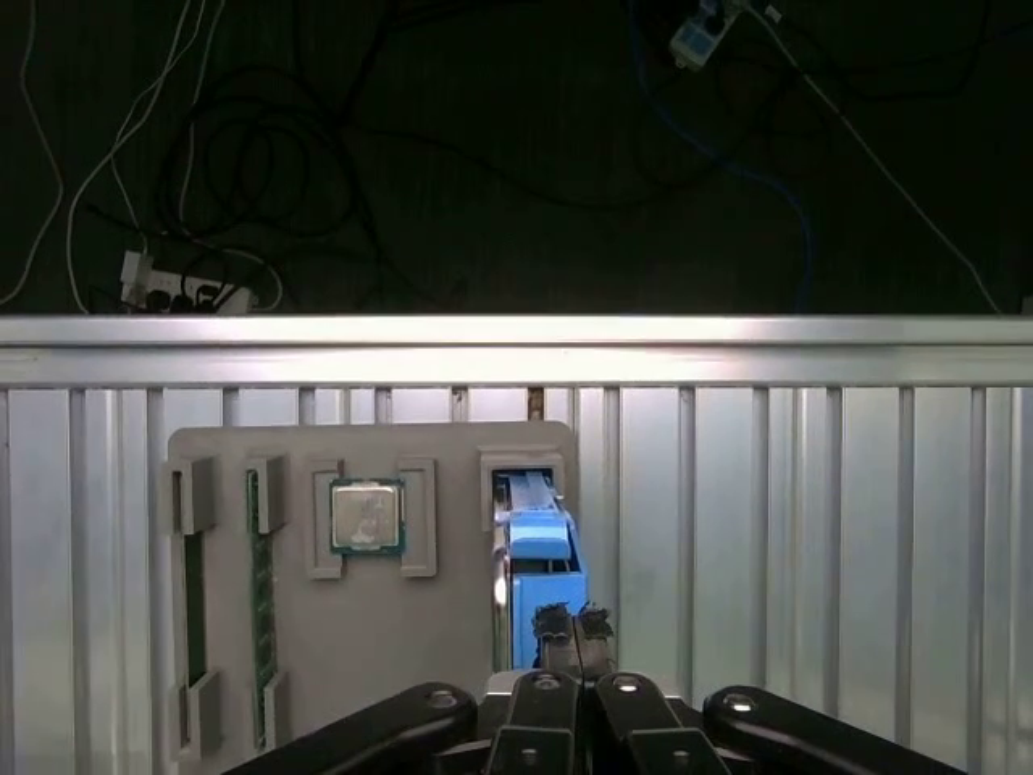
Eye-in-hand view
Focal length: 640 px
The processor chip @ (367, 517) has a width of 36 mm.
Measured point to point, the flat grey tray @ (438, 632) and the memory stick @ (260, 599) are 89 mm apart.
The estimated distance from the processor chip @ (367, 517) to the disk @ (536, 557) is 151 mm.
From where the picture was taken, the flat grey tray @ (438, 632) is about 326 mm away.
